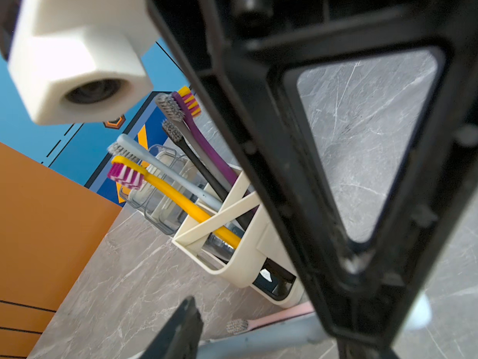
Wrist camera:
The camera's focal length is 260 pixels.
- the toothbrush holder at (247,252) left/right of gripper: left
- fingertip approach distance the toothbrush holder at (247,252): 78 mm
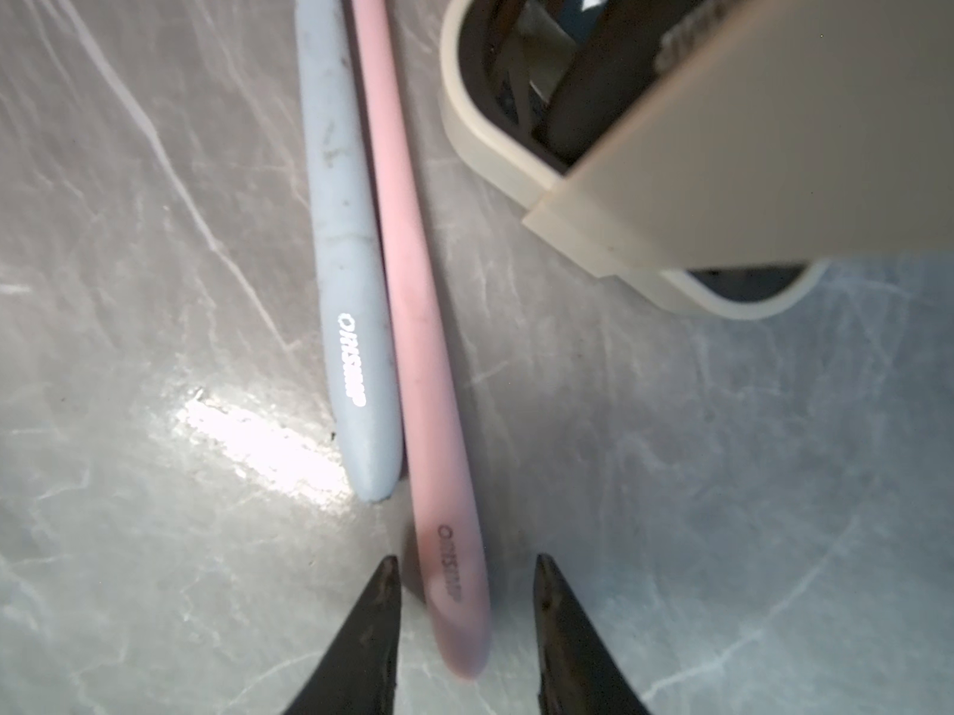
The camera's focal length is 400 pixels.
- the pink toothbrush at (415,310) left/right of gripper: left
- fingertip approach distance the pink toothbrush at (415,310): 19 mm
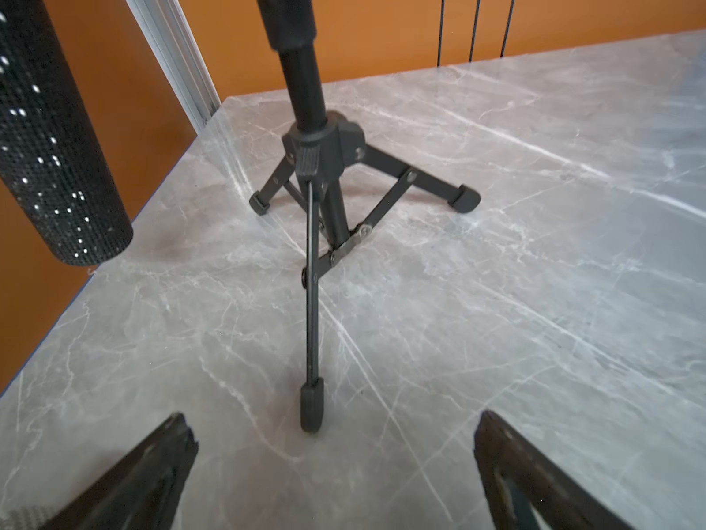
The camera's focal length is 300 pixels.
- the microphone at (24,138) left/right of gripper: left
- fingertip approach distance the microphone at (24,138): 57 mm
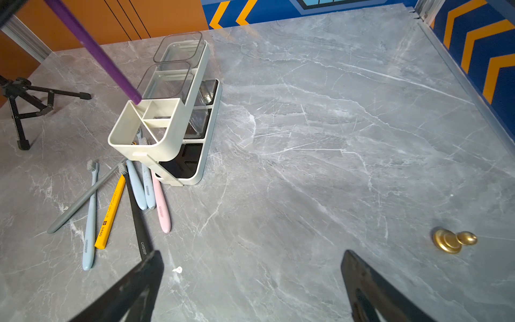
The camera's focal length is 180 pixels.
- the white toothbrush holder at (170,131) left/right of gripper: left
- fingertip approach distance the white toothbrush holder at (170,131): 150 mm
